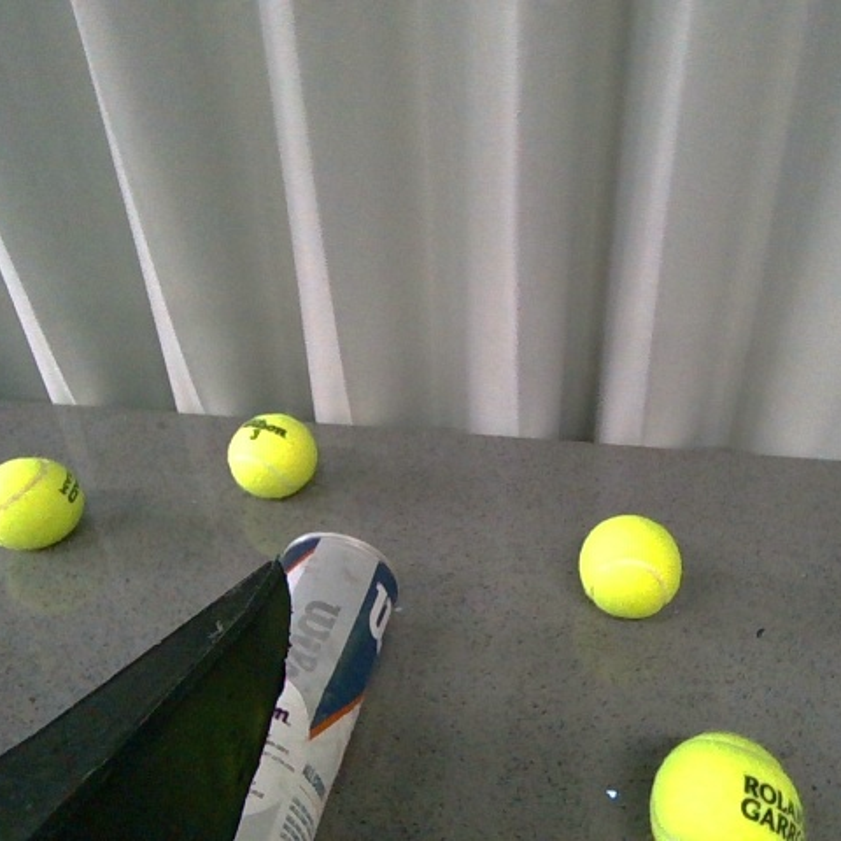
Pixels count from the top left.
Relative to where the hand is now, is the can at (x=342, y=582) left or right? left
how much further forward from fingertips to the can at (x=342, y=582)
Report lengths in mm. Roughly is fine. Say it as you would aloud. two hundred eighteen millimetres
